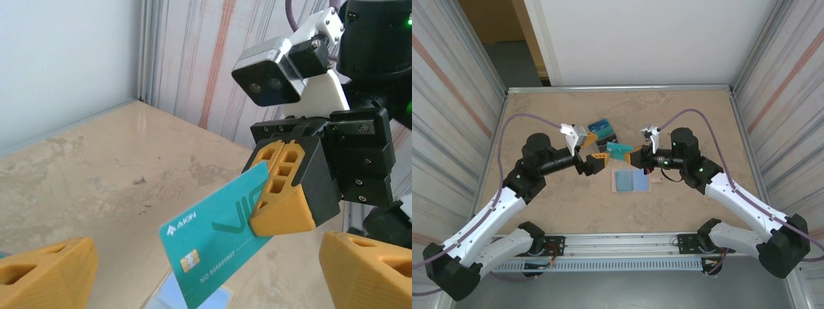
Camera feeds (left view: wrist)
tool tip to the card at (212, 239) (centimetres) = 4.9
